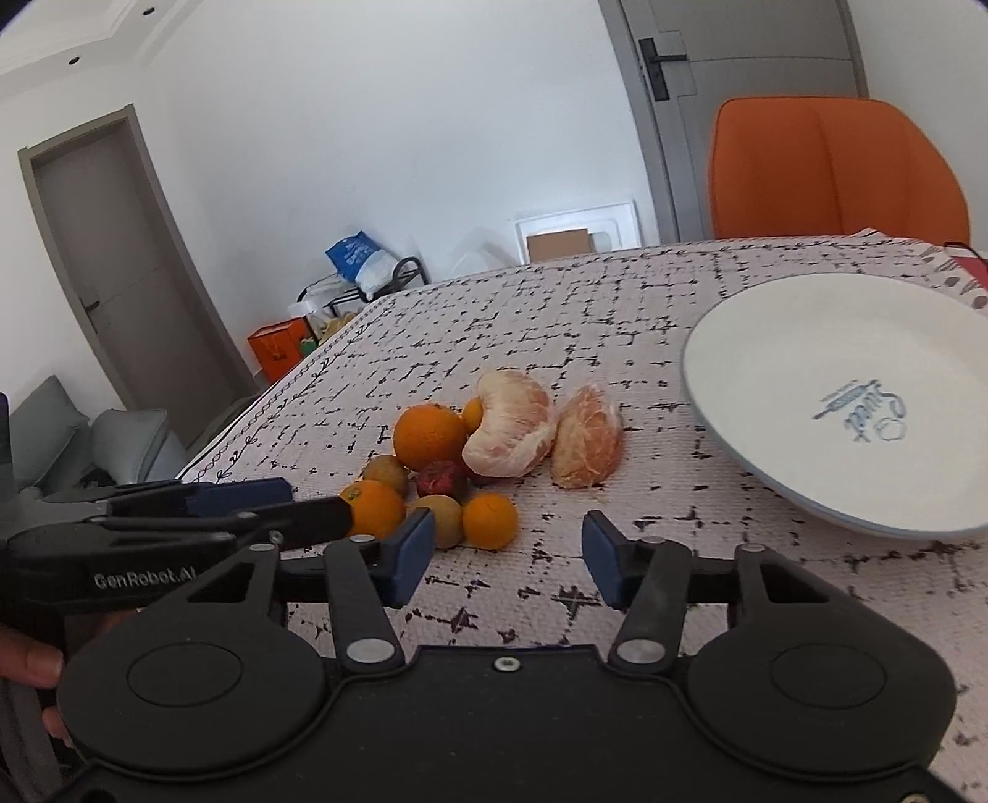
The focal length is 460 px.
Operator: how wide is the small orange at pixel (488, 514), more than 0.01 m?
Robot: Yes.
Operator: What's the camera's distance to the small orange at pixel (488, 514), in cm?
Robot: Roughly 19.4 cm.
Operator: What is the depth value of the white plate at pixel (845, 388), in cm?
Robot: 19.9 cm from the camera.
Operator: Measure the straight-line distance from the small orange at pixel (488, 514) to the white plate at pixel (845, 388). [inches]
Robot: The distance is about 7.8 in.
